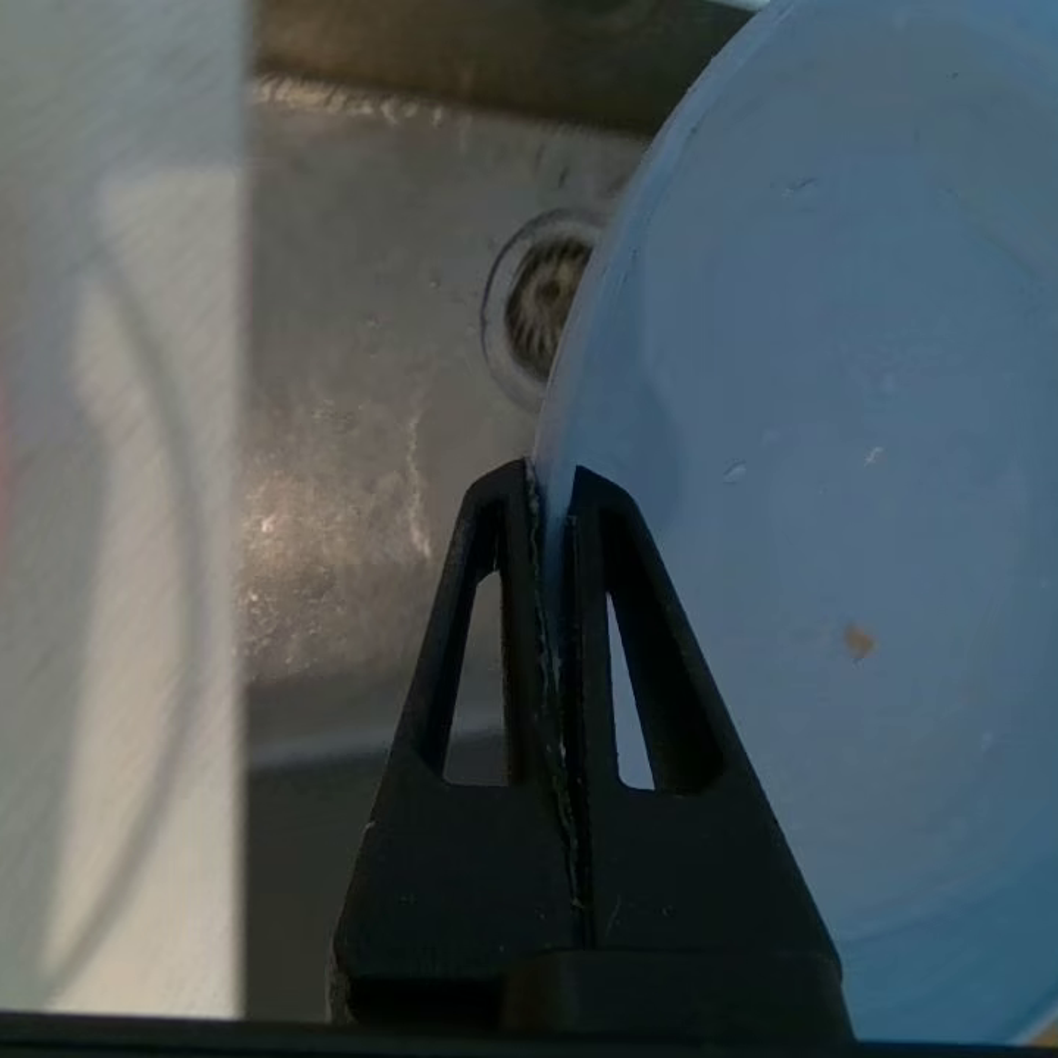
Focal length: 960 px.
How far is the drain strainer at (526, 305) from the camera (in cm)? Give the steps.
Physical size ≈ 10.8 cm
Edge pixels: (500, 383), (559, 211)
Size in pixels = sqrt((559 - 500)^2 + (383 - 211)^2) = 182 px
Distance from the camera = focal length * physical size / size in pixels = 960 * 10.8 / 182 = 57.0 cm
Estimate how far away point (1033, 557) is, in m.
0.195
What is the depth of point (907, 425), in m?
0.176
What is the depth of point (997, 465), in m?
0.187
